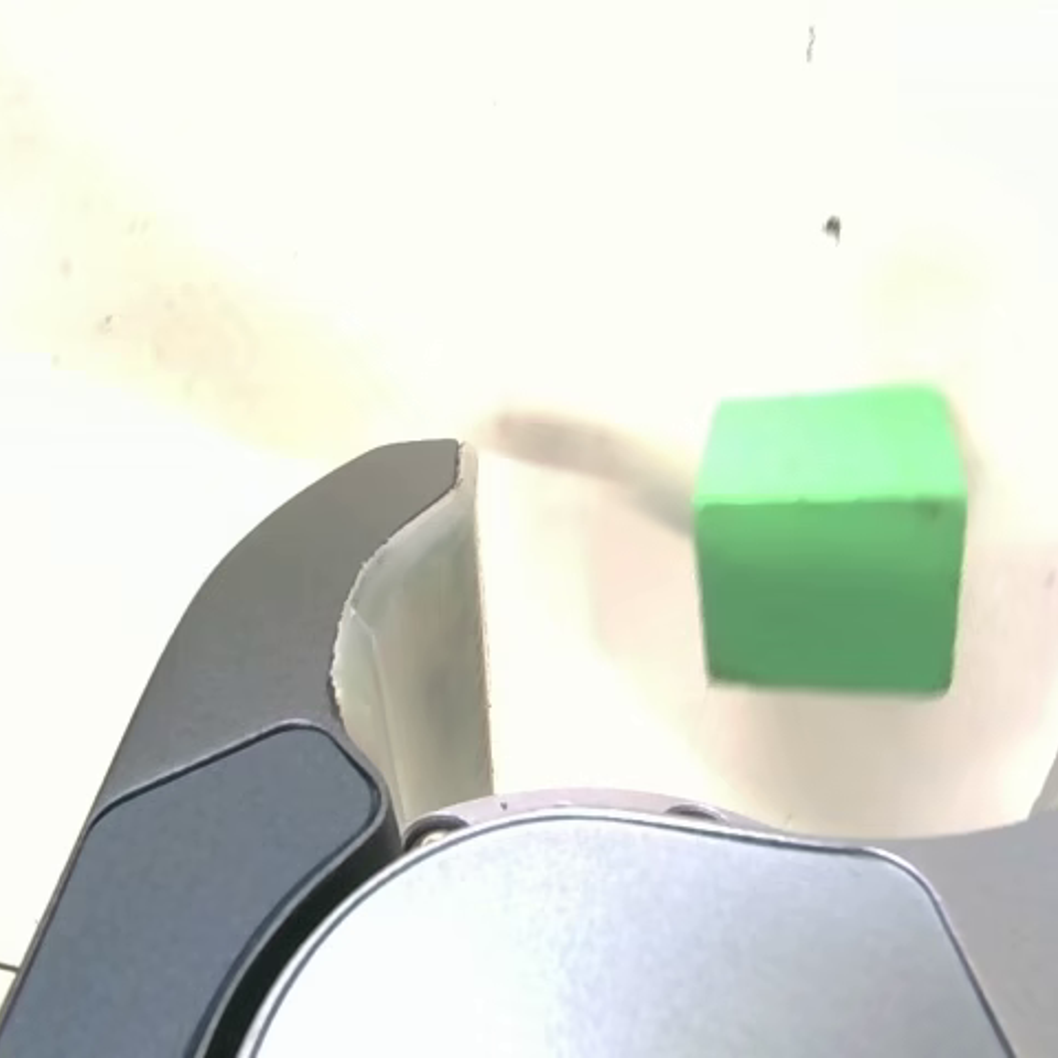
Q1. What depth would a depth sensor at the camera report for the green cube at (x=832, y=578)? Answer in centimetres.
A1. 14.1 cm

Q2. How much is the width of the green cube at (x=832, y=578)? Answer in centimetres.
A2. 4.1 cm

